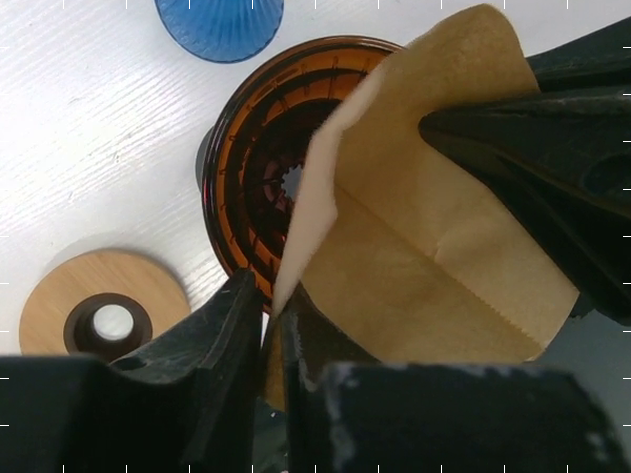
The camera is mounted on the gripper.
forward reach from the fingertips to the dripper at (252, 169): 39 mm.
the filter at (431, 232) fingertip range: 58 mm.
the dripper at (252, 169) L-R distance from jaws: 7 mm left.
